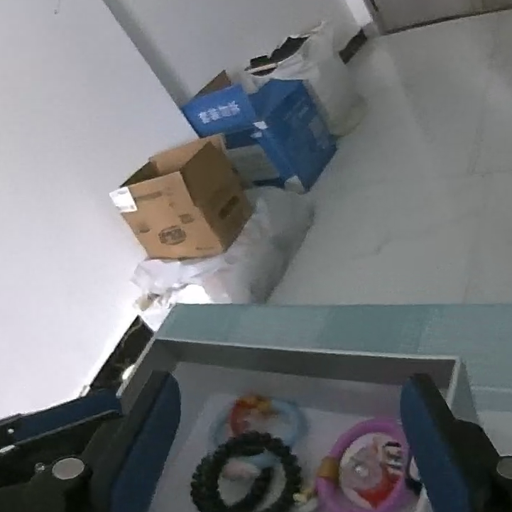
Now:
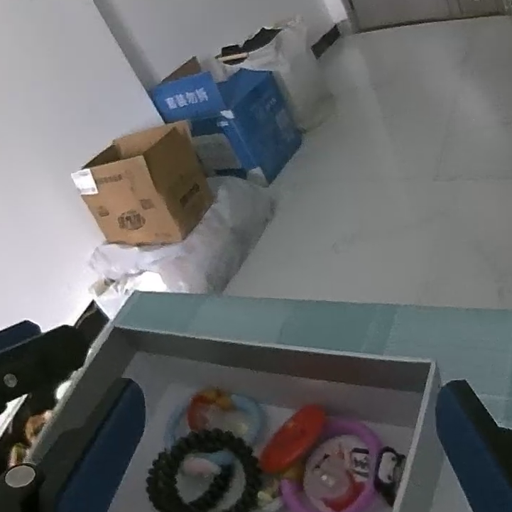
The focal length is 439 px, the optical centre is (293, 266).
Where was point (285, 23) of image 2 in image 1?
[311, 30]
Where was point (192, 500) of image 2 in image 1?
[234, 502]
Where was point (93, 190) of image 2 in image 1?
[132, 208]
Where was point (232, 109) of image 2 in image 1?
[265, 119]
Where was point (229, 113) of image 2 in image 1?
[262, 124]
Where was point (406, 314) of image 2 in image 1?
[438, 313]
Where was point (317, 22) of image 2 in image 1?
[343, 26]
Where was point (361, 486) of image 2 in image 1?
[394, 480]
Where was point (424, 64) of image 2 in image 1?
[452, 61]
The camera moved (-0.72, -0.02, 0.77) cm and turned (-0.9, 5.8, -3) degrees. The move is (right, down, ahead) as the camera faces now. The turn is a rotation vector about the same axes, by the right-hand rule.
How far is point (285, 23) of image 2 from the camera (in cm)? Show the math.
Same point in image 1: (311, 30)
Lens distortion: too large to triangulate
Estimated depth ~ 131.8 cm
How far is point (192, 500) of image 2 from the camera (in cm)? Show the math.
Same point in image 1: (234, 502)
Lens distortion: too large to triangulate
Estimated depth ~ 20.3 cm
